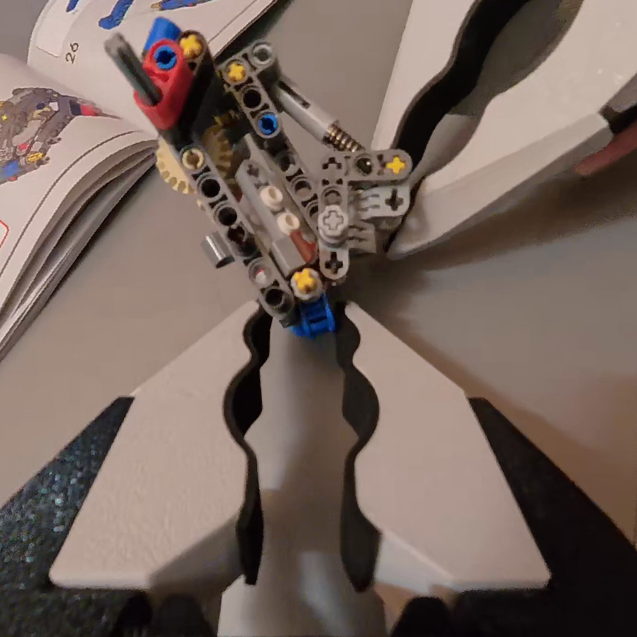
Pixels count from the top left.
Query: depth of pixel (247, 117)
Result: 12.8 centimetres.
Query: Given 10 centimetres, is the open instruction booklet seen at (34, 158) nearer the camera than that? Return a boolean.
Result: False
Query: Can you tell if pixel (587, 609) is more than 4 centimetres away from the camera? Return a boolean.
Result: True
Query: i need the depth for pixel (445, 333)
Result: 15.8 centimetres.
